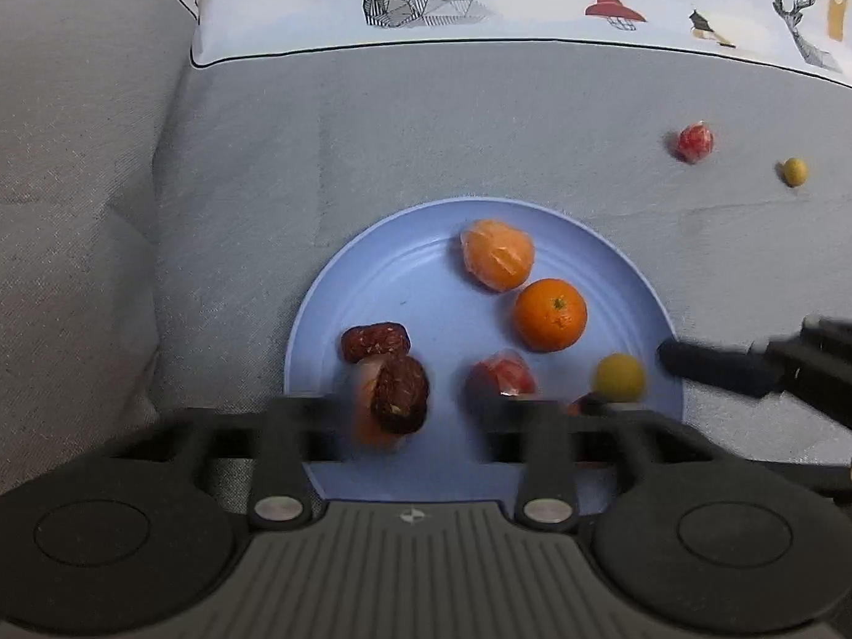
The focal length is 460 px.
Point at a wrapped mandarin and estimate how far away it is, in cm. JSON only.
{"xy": [496, 252], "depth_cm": 22.9}
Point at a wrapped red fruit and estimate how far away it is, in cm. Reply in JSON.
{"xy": [501, 376], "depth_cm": 19.7}
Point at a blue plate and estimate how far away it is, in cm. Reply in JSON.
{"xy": [633, 271], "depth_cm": 22.9}
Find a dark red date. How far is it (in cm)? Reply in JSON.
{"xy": [375, 343], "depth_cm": 20.8}
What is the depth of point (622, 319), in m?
0.230
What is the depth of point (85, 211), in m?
0.153
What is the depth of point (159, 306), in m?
0.233
